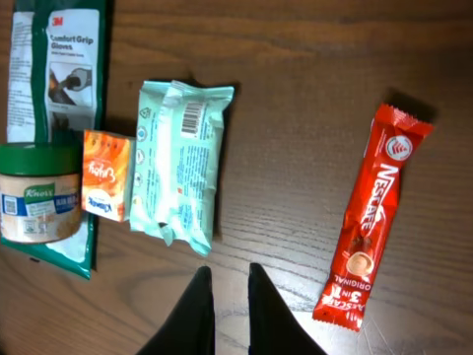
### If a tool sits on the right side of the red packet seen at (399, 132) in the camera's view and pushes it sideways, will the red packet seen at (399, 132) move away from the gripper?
no

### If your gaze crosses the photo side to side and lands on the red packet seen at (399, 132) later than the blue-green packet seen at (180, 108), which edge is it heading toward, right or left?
right

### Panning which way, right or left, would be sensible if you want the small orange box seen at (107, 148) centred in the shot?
left

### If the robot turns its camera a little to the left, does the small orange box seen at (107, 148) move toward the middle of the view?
yes

